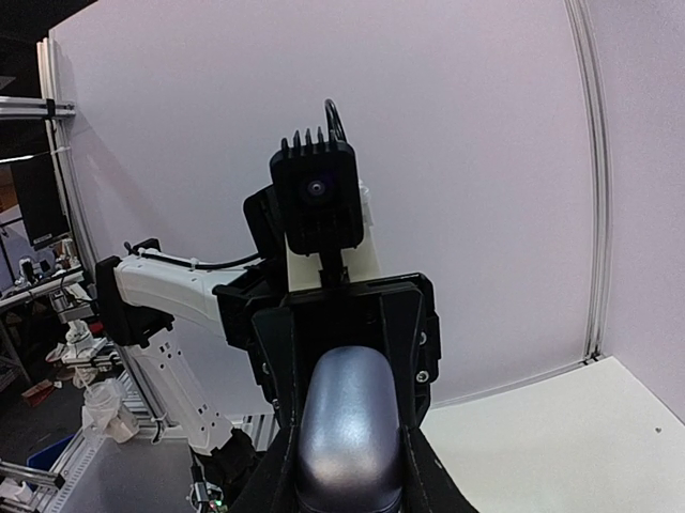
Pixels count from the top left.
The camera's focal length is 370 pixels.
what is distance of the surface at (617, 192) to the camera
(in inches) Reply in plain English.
About 22 in from the camera.
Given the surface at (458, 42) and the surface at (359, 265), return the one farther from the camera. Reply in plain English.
The surface at (458, 42) is further away.
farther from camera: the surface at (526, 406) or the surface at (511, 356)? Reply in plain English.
The surface at (511, 356), by depth.
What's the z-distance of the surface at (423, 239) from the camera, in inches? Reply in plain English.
I'd estimate 25 in.
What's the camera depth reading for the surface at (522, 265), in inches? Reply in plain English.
Around 26 in.
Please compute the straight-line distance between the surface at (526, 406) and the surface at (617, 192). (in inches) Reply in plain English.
Approximately 18 in.
